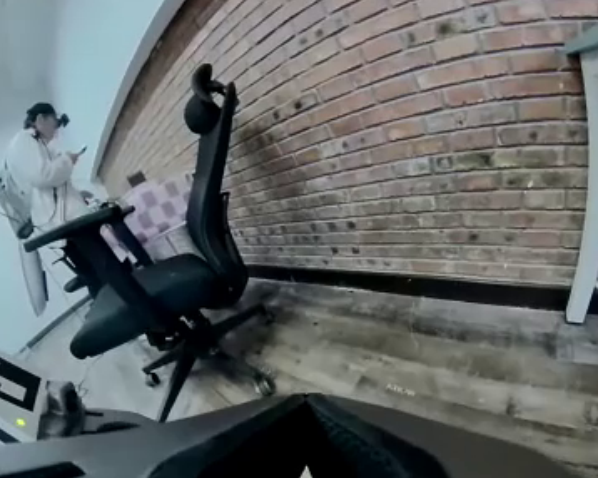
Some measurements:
**Question:** Find a chair and give the pixel. If something is missing from the image, reply "unknown".
**Answer:** (x=162, y=273)

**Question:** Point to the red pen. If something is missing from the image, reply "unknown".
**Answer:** unknown

